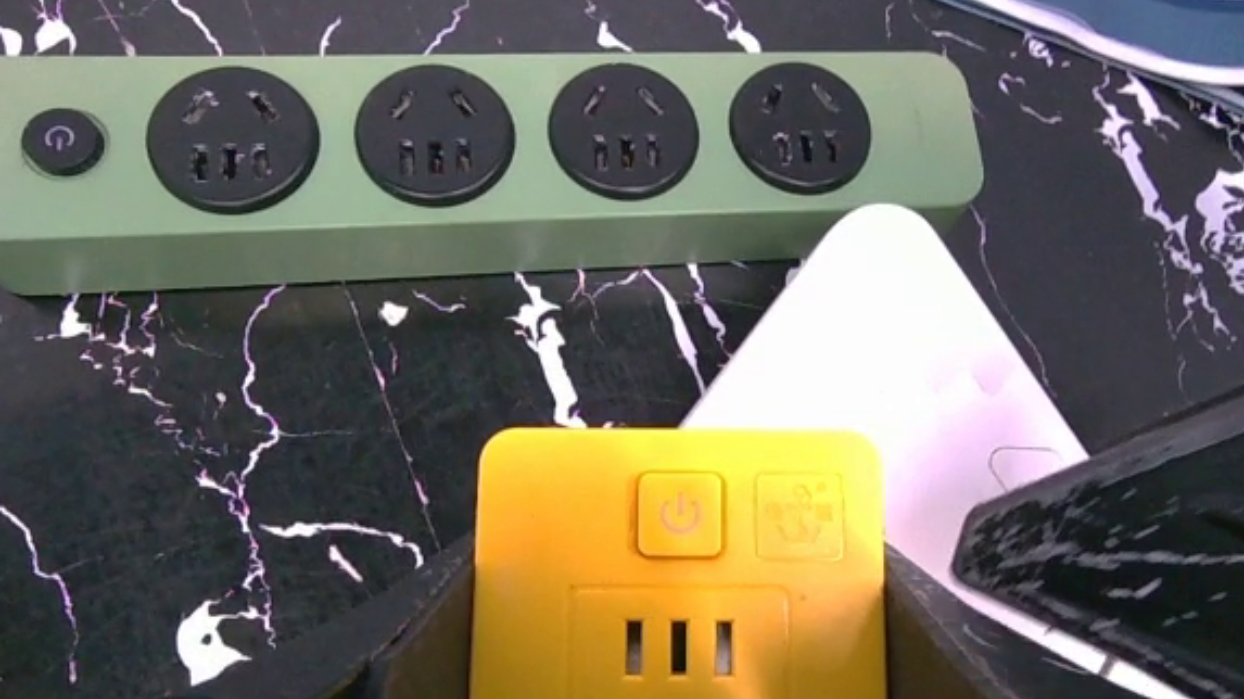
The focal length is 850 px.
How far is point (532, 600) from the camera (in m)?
0.118
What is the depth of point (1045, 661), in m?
0.093
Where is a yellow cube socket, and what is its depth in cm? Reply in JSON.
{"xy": [678, 684], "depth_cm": 11.6}
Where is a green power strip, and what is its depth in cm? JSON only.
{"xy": [94, 222], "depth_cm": 18.4}
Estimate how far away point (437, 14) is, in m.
0.238
